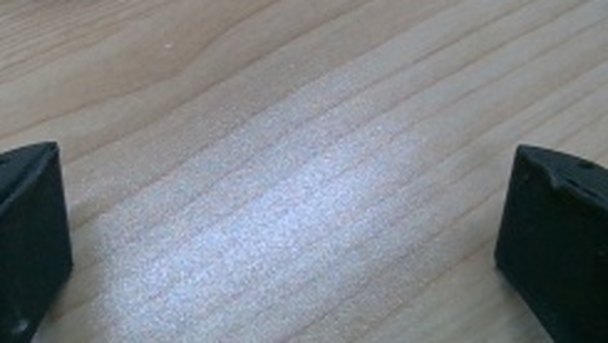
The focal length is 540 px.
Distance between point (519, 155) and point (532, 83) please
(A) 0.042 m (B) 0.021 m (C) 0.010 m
A
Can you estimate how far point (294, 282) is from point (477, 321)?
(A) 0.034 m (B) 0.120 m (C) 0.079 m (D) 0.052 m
A
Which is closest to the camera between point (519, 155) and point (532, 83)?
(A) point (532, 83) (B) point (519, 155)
B
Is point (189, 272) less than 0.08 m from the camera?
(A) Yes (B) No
B
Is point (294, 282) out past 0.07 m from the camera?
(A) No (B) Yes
B
